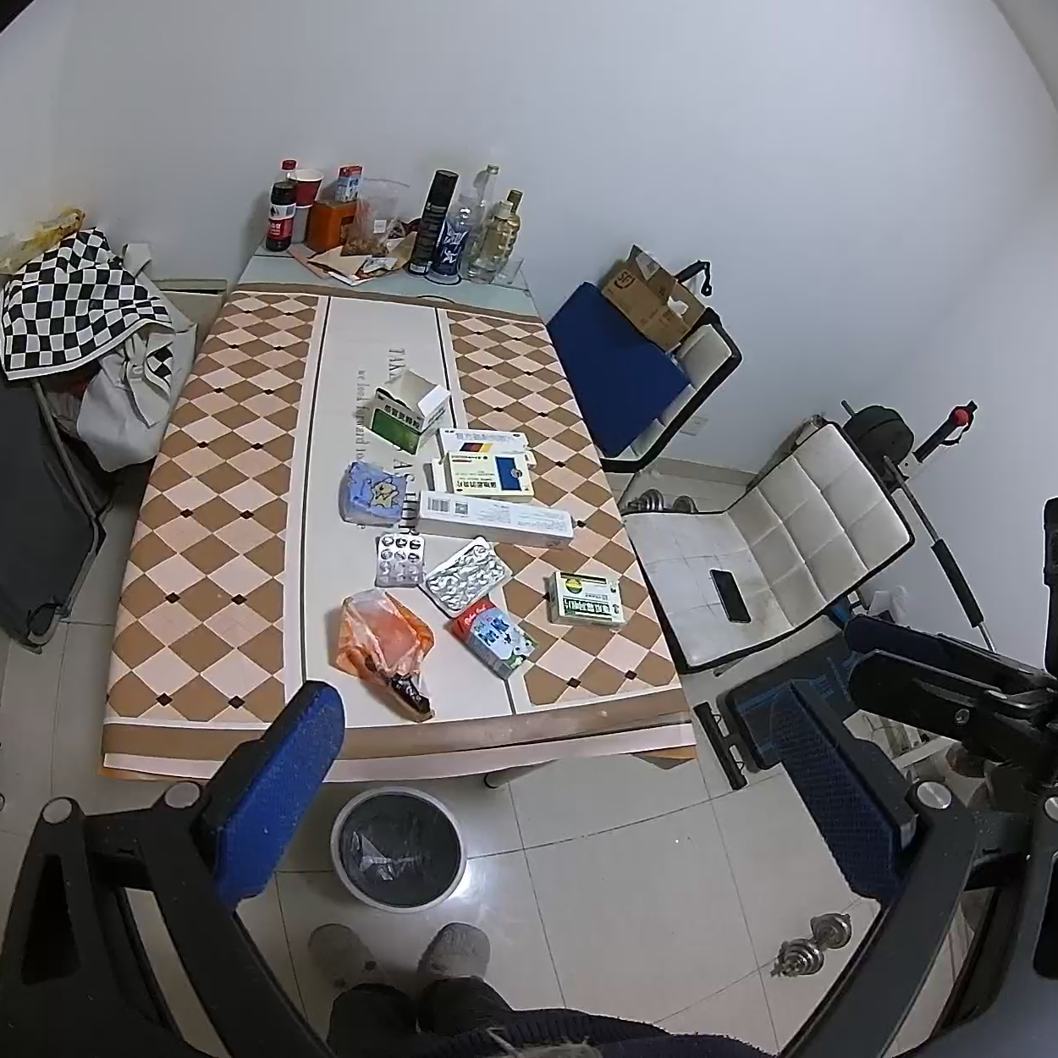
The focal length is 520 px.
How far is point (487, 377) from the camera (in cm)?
81.0
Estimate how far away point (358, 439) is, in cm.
62.6
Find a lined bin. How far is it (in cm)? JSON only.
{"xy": [396, 843], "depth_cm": 83.9}
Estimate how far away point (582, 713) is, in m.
0.532
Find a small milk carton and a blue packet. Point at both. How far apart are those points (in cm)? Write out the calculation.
Small milk carton: at (493, 637), depth ≈ 52.3 cm
Blue packet: at (371, 492), depth ≈ 56.1 cm
Difference in the image plane ≈ 21.2 cm
Depth difference = 56.1 - 52.3 = 3.8 cm
Distance = sqrt(difference in the image plane^2 + depth difference^2) = sqrt(21.2^2 + 3.8^2) = 21.5 cm
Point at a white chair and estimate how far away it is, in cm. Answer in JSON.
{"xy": [771, 568], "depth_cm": 117.7}
